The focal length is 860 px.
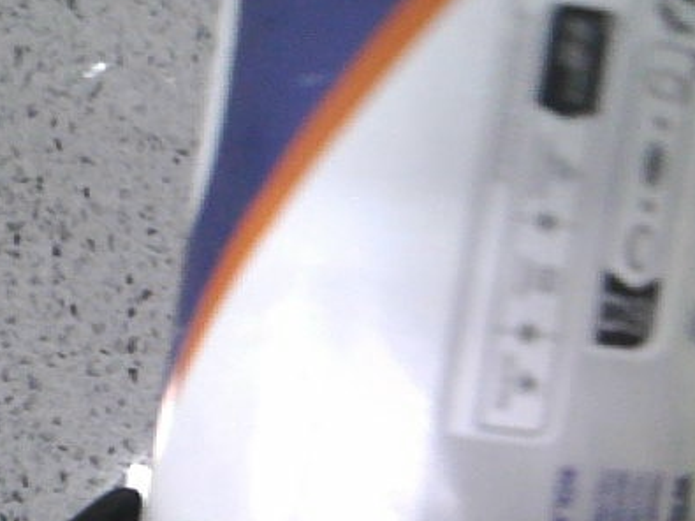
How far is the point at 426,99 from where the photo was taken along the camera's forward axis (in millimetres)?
75

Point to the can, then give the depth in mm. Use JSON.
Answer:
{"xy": [484, 340], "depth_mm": 74}

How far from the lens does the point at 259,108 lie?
0.081 metres

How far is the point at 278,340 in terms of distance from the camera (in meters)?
0.077

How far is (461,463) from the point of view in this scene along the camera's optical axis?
0.238ft

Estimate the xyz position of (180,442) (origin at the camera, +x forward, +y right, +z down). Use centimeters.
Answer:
(8.3, -1.6, 1.7)

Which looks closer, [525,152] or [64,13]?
[525,152]

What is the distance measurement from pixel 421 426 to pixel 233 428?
1.8 cm

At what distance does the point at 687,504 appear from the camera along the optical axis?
77 millimetres

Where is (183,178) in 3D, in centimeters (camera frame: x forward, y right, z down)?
(16.7, -3.0, -1.5)

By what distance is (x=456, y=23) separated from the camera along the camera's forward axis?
0.075 m

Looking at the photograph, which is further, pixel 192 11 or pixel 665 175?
pixel 192 11

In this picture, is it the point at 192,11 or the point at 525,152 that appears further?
the point at 192,11

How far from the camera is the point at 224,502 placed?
7.8cm

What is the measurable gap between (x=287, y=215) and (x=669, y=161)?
3.5 cm

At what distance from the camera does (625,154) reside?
2.99 inches

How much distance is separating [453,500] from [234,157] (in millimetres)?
37
